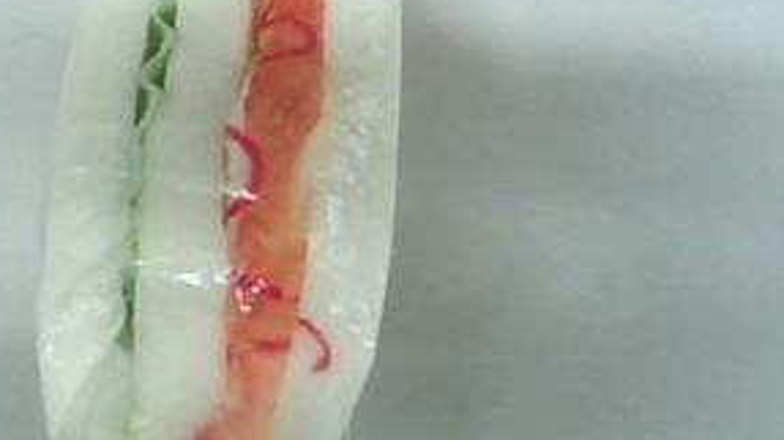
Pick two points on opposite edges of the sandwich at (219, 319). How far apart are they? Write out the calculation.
Real size ≈ 4.5 cm
Endpoints: (40, 307), (378, 331)
Size in pixels = √((378 − 40)² + (331 − 307)²) = 339 px
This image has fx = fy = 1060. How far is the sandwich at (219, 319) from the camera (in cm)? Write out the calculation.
Depth = focal length × real size ÷ size in pixels = 1060 × 4.5 ÷ 339 = 14.1 cm
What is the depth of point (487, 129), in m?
0.235
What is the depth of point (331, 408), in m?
0.135
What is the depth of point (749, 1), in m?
0.227
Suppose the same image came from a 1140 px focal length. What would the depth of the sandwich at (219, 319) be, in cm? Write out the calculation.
Depth = focal length × real size ÷ size in pixels = 1140 × 4.5 ÷ 339 = 15.1 cm
